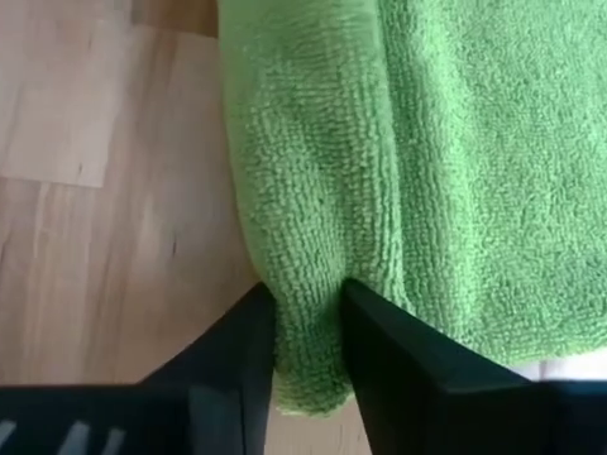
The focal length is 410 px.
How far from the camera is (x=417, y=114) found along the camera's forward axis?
0.400 ft

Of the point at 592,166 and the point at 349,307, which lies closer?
the point at 349,307

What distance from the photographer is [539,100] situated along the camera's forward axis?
0.141 metres

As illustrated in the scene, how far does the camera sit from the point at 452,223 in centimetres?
11.9

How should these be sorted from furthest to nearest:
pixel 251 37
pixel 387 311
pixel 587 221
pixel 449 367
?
pixel 587 221 → pixel 251 37 → pixel 387 311 → pixel 449 367

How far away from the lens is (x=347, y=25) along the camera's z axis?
0.363 ft

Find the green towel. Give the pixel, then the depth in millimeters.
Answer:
(468,151), 129 millimeters

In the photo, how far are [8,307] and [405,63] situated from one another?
123mm

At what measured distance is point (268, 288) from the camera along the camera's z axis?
9.9 centimetres

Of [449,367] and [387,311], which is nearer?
[449,367]

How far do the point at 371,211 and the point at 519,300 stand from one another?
5.5cm

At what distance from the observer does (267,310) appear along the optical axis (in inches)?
3.44

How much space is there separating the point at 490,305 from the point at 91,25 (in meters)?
0.134

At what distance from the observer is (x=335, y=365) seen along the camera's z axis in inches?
3.92

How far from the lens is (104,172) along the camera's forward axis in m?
0.100

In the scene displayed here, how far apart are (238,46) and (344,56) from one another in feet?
0.093

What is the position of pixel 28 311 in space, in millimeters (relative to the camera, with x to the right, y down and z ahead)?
(-64, 20, 90)

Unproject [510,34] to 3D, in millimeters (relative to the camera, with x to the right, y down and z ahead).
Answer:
(68, -64, 141)
